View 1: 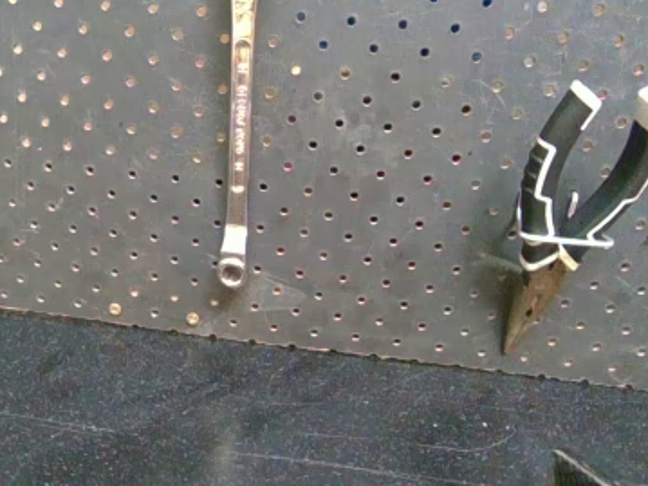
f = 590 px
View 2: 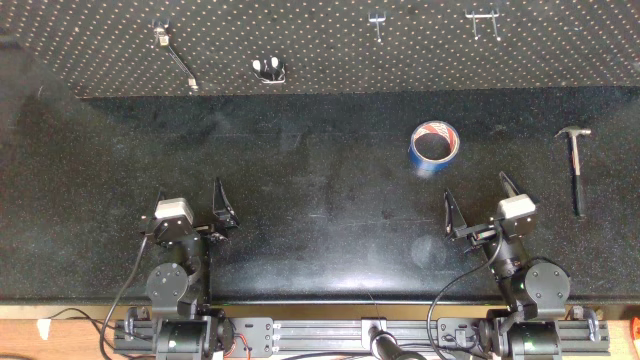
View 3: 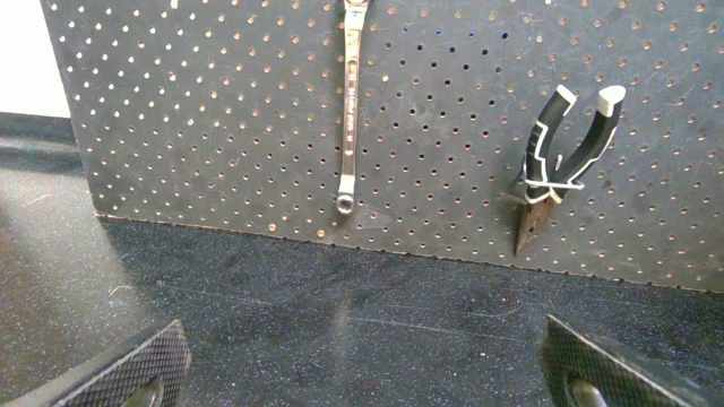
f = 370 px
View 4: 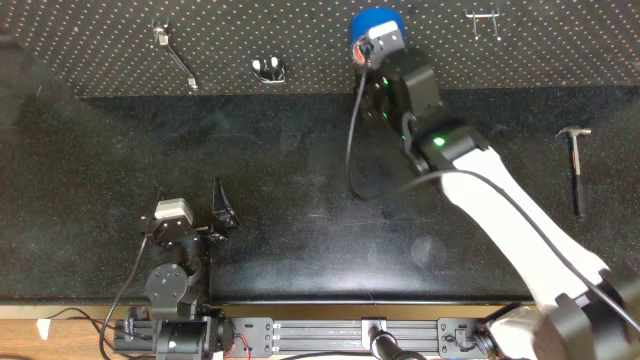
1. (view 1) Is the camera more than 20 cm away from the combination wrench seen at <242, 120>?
Yes
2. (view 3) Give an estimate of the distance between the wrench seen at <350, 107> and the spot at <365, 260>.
14.8 cm
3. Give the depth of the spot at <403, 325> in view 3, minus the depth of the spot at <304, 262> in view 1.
-5.8 cm
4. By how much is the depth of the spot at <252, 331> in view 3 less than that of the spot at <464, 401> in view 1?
6.7 cm
